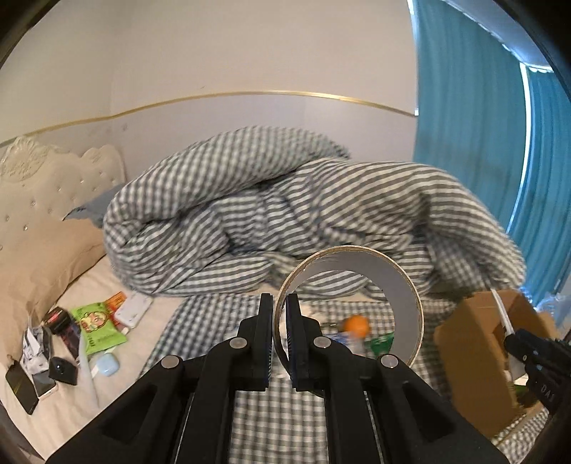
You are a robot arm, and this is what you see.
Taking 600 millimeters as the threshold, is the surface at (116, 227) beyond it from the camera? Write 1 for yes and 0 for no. 0
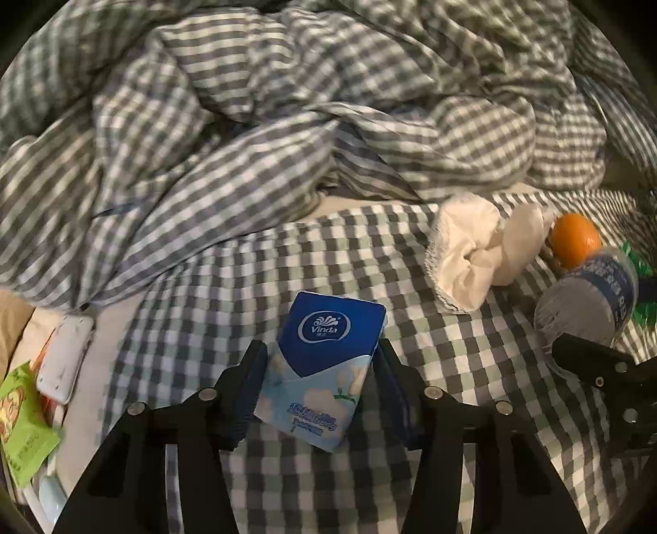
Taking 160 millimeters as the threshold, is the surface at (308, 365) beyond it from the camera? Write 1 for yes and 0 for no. 0
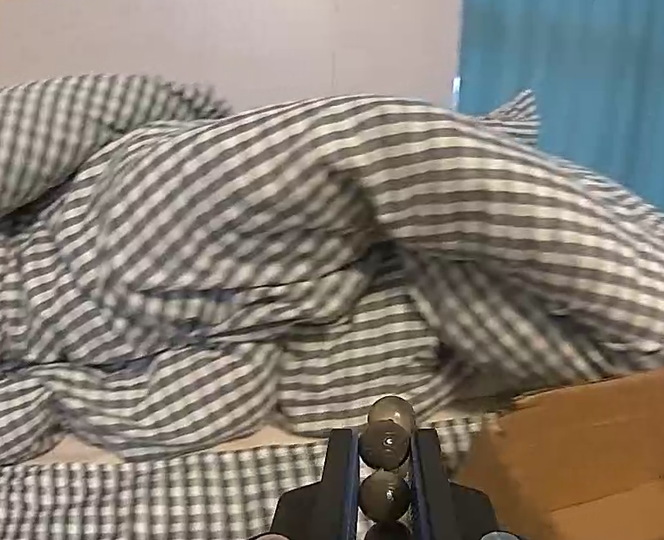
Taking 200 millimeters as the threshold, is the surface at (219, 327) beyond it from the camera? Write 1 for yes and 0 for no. 1
